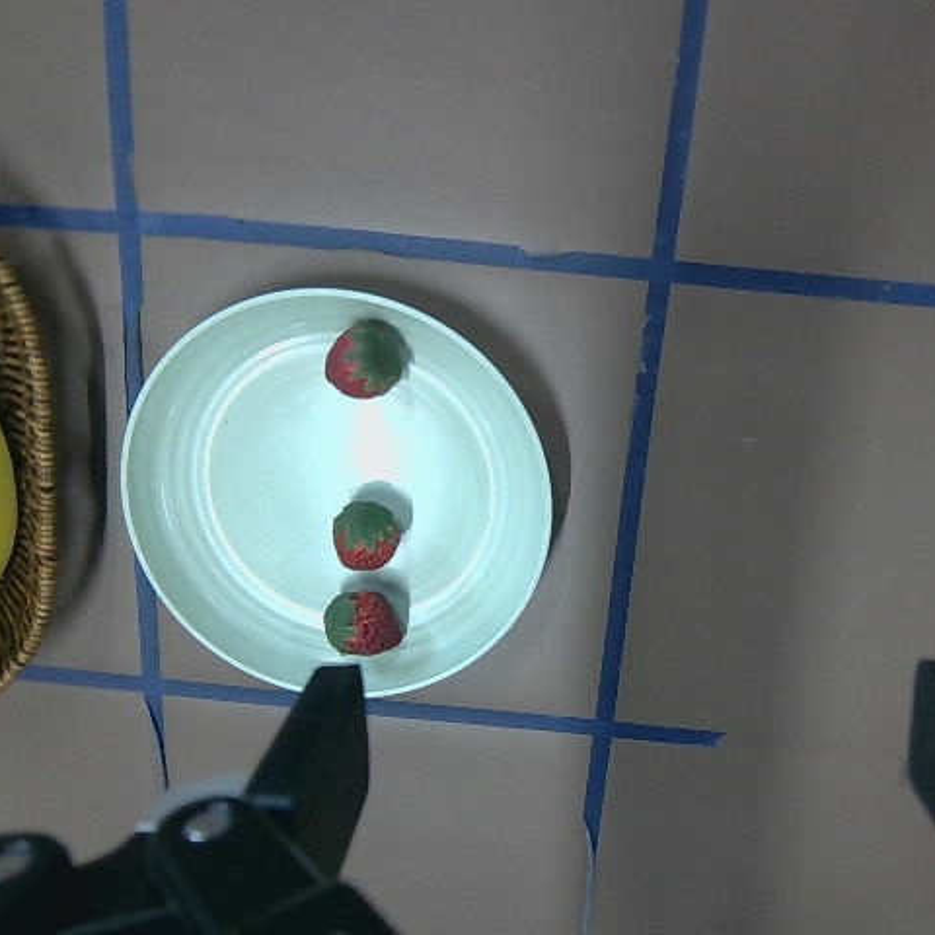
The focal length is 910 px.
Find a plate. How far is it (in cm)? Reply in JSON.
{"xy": [244, 487], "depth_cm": 43.7}
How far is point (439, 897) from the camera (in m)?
0.52
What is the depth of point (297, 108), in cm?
38.8
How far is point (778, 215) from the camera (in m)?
0.40
